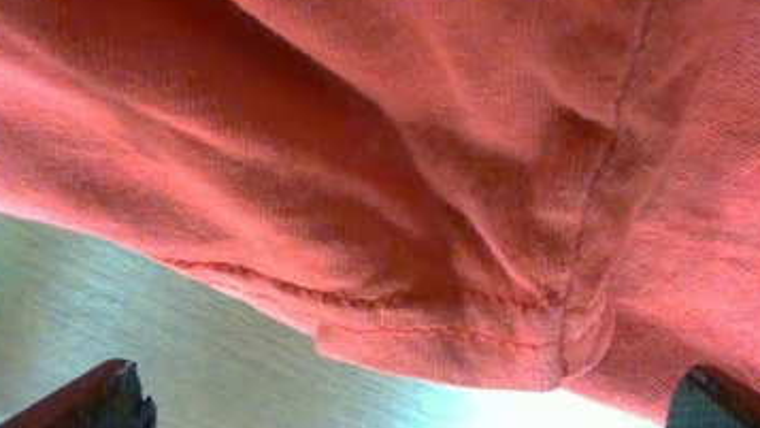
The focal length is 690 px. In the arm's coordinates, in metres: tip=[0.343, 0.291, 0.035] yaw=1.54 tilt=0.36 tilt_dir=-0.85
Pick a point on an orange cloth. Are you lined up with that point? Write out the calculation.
Orange cloth: pixel (563, 64)
Going straight down, the gripper lands at: (427, 328)
Error right in the image ≈ 0.013 m
Error up in the image ≈ 0.044 m
Image right, in the arm's axes = (cos(yaw), sin(yaw)) = (cos(1.54), sin(1.54)) = (0.031, 1.000)
Image up, in the arm's axes = (-sin(yaw), cos(yaw)) = (-1.000, 0.031)
Move = error right × image right + error up × image up = 0.013 × (0.031, 1.000) + 0.044 × (-1.000, 0.031) = (-0.044, 0.014) m
Target = tip + move = (0.343, 0.291) + (-0.044, 0.014) = (0.299, 0.305) m
Length of the move = √((-0.044)² + 0.014²) = 0.046 m
Lined up (within 0.02 m)? 0.046 ≥ 0.02, so no
